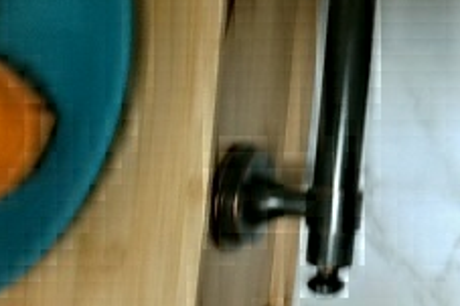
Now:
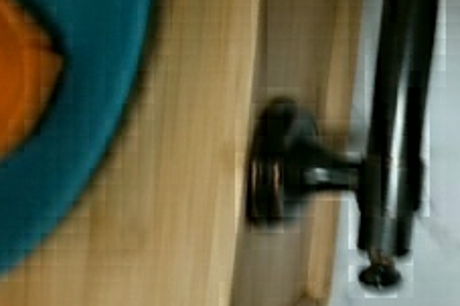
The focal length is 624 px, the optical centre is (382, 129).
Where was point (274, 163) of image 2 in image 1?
[234, 193]
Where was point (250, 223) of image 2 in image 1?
[213, 243]
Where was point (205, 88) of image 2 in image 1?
[174, 134]
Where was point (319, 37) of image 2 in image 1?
[276, 82]
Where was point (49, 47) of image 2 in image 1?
[45, 107]
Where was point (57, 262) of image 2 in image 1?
[51, 279]
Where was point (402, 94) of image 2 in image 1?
[341, 138]
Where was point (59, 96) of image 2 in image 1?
[54, 142]
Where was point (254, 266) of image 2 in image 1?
[218, 280]
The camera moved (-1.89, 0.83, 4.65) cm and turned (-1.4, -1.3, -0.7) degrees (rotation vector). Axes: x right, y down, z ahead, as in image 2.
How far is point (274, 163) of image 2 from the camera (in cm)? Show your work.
In image 1: (234, 193)
Lens distortion: small
Without the rotation = (234, 193) rotated by (1.4, 1.3, 0.7) degrees = (249, 176)
Disparity in x = 249 − 274 = -25 px
Pixels from centre = 249 − 382 = -133 px
Depth = (focal length × move right − pixels from centre × move ahead) ÷ disparity = (624 × (-1.89) − (-133) × 4.65) ÷ (-25) = (-1179.36 − (-618.45)) ÷ (-25) = -560.91 ÷ (-25) = 22.4 cm
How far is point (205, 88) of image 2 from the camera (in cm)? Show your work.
In image 1: (174, 134)
Lens distortion: small
Without the rotation = (174, 134) rotated by (1.4, 1.3, 0.7) degrees = (190, 116)
Disparity in y = 116 − 88 = 28 px
Pixels from centre = 116 − 129 = -13 px
Depth = (focal length × move down − pixels from centre × move ahead) ÷ disparity = (624 × 0.83 − (-13) × 4.65) ÷ 28 = (517.92 − (-60.45)) ÷ 28 = 578.37 ÷ 28 = 20.7 cm
